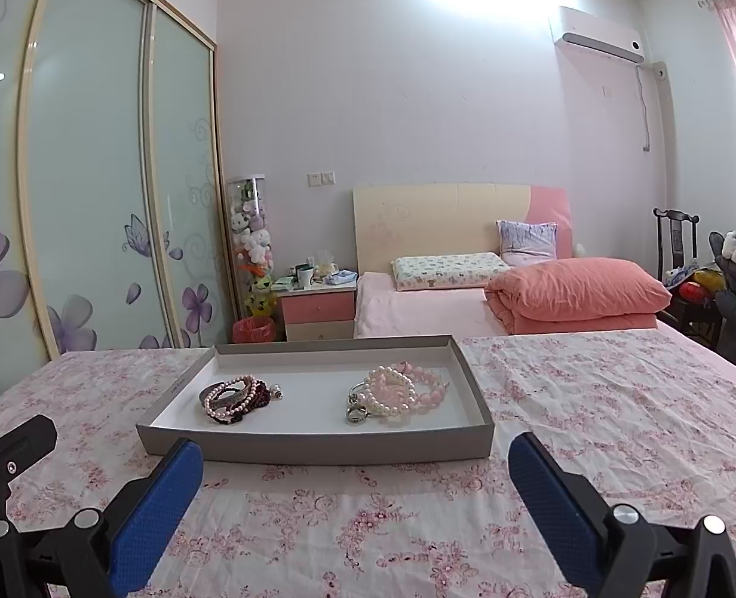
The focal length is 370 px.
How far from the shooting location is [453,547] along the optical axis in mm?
192

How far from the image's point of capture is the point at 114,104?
3.746 ft

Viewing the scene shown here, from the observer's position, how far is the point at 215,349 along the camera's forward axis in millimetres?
479

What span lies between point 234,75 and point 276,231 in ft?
3.928

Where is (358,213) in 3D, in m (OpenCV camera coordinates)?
(-0.056, -0.542, 2.296)

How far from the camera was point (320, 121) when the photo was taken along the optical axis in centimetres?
221.0

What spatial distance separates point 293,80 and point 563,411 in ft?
8.204

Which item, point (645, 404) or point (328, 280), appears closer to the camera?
point (645, 404)

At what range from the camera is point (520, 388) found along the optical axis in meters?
0.379

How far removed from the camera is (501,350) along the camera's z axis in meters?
0.488

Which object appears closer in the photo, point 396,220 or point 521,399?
point 521,399

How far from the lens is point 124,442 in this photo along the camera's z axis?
0.308 m

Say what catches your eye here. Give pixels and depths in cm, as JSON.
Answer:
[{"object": "grey tray", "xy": [322, 450], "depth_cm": 27.5}]

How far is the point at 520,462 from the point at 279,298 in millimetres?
2165

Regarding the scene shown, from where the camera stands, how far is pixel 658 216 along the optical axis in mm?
1875

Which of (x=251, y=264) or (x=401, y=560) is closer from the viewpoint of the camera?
(x=401, y=560)

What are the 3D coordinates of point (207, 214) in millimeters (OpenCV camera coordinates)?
(-986, -537, 2089)

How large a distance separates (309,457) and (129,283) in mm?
1447
